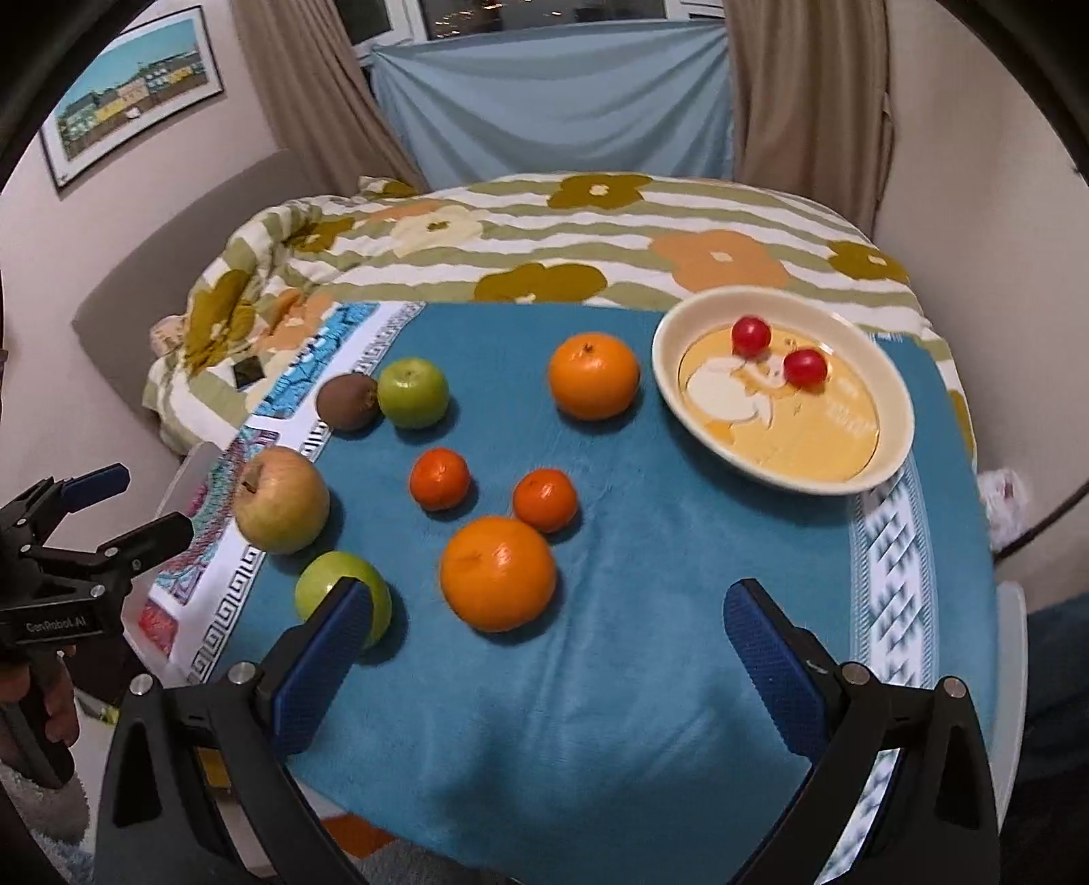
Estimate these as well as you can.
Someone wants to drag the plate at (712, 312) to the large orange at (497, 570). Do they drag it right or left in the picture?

left

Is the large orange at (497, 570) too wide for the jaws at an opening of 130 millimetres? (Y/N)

N

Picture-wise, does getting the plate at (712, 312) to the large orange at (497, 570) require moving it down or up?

down

